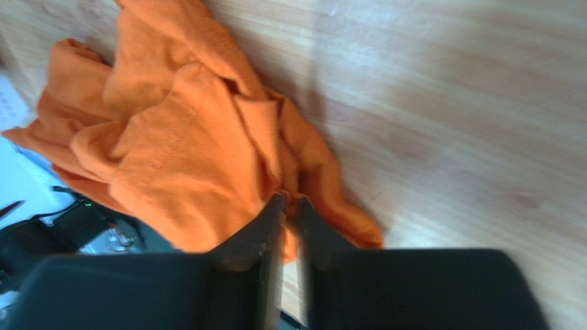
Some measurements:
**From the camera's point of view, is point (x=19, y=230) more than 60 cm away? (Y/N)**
N

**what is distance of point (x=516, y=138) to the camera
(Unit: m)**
around 0.108 m

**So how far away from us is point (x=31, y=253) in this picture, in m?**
around 0.392 m

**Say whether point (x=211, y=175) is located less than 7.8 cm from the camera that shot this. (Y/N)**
N

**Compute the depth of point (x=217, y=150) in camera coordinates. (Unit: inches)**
around 6.6 in

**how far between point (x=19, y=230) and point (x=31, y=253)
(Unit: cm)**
around 3.8 cm

